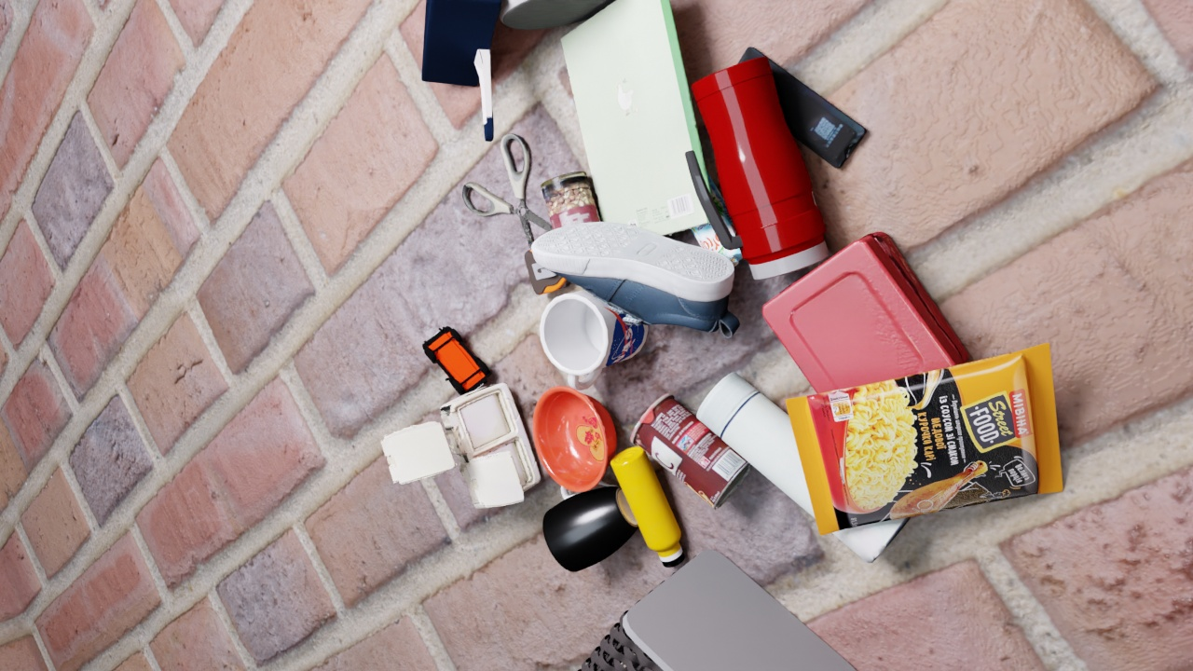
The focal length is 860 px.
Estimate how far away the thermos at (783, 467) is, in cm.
88.2
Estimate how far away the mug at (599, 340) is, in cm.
98.3
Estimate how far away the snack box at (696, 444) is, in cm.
94.6
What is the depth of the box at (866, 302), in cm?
81.3
